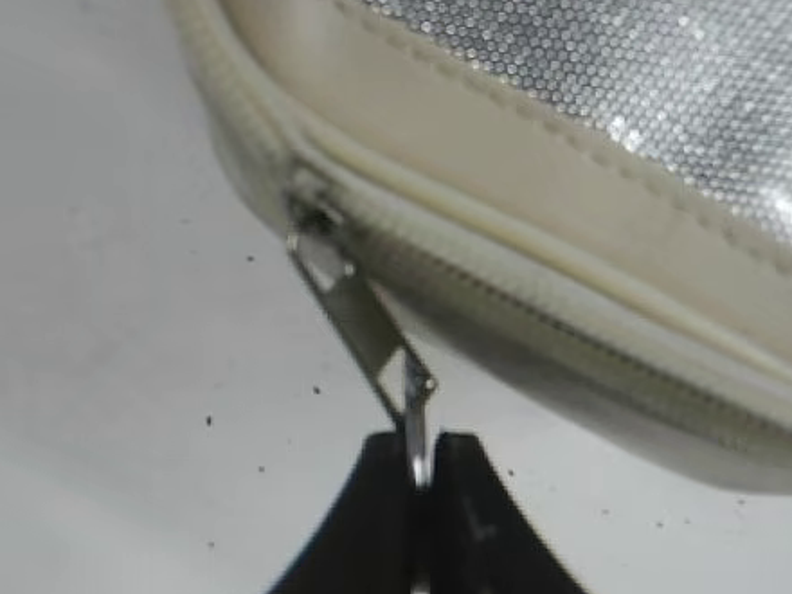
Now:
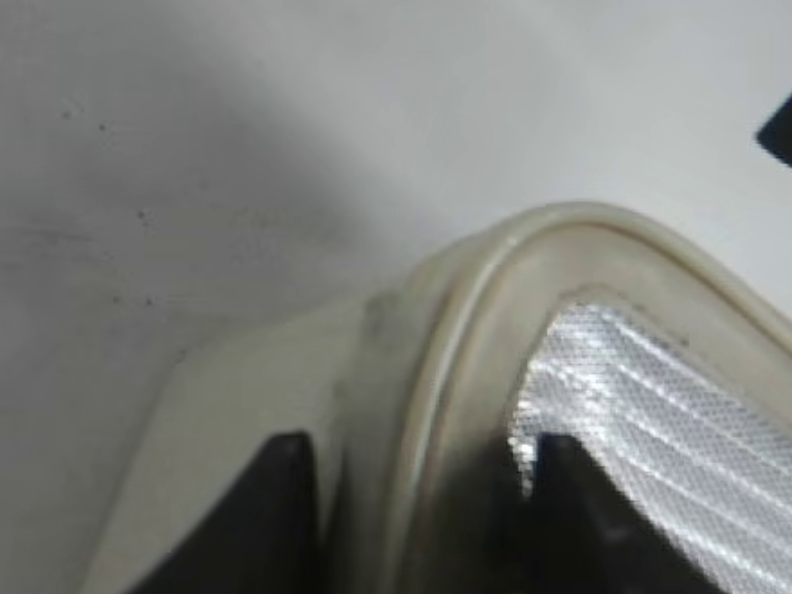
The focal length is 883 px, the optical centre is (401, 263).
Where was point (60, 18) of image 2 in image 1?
out of view
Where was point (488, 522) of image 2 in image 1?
moved
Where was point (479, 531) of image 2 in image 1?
moved
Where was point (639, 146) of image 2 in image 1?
out of view
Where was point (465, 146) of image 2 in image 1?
out of view
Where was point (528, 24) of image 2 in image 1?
out of view
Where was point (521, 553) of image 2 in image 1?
on the gripper
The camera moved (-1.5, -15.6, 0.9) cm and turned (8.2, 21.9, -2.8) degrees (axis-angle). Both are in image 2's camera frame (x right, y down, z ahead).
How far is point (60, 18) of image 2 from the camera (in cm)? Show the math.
Same point in image 1: out of view, so can't triangulate
Depth by eye ≈ 23.5 cm
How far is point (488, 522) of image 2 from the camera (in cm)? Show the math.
Same point in image 1: it moved, so can't triangulate
Depth by eye ≈ 11.2 cm
